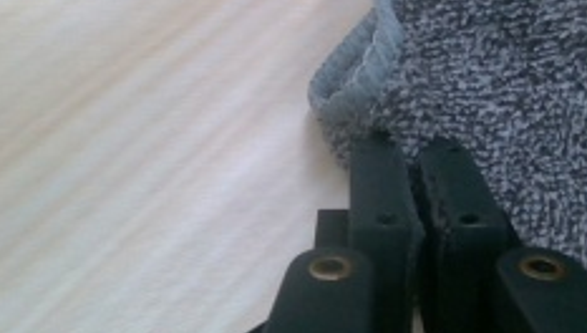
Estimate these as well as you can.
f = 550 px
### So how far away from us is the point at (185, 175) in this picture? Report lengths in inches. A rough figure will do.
~5 inches

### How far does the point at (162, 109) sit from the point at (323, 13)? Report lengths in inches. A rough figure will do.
~2 inches

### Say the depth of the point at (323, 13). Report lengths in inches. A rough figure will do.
~5 inches

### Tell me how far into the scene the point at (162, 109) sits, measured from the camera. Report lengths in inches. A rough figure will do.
~5 inches

